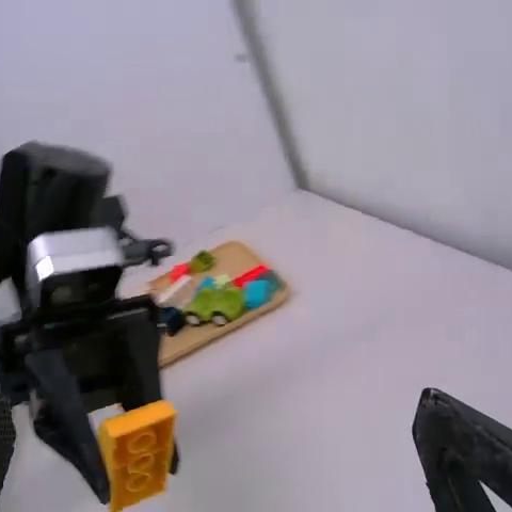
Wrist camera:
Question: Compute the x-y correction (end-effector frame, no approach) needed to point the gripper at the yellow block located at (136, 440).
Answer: 3.3 centimetres to the left and 7.8 centimetres down.

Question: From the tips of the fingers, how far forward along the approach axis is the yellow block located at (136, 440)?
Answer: Approximately 6.0 centimetres.

